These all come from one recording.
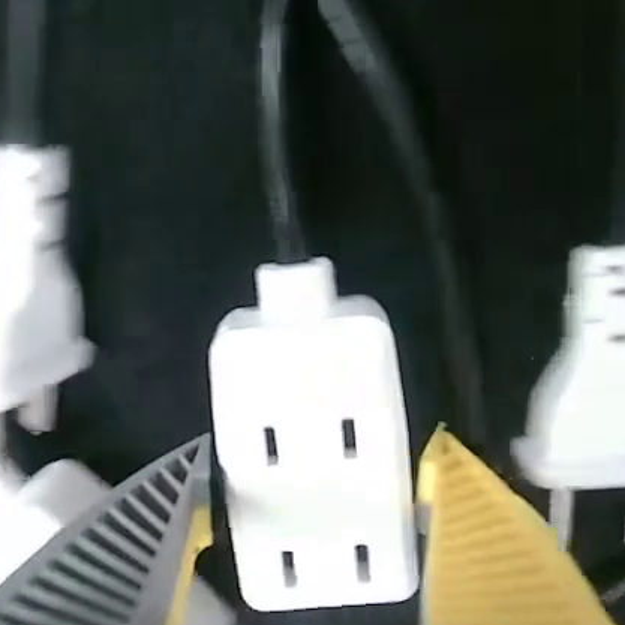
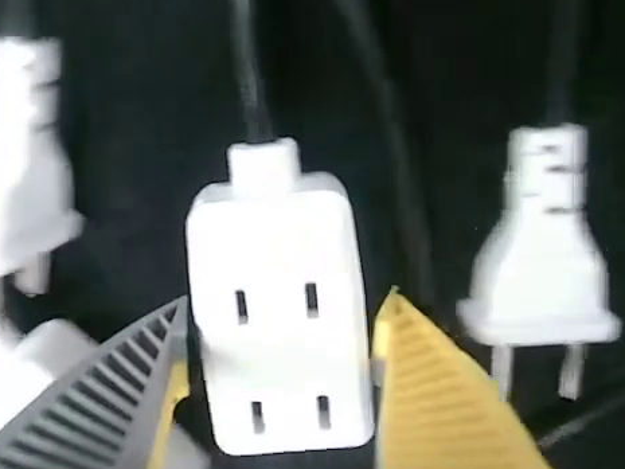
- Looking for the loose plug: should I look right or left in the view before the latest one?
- right
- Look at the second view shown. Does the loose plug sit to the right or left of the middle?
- right
